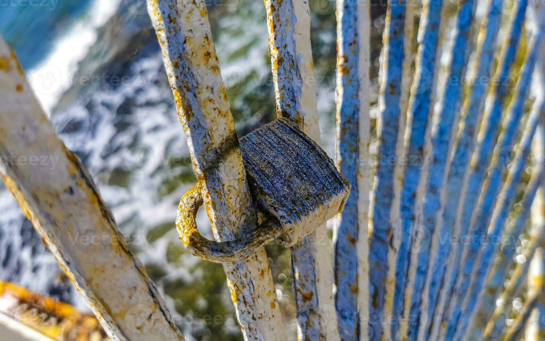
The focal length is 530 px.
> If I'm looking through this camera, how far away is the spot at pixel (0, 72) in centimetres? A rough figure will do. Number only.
13
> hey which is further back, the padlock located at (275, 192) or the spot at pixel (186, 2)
padlock located at (275, 192)
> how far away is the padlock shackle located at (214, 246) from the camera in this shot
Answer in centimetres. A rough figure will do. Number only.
17
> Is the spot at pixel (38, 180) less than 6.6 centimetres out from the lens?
no
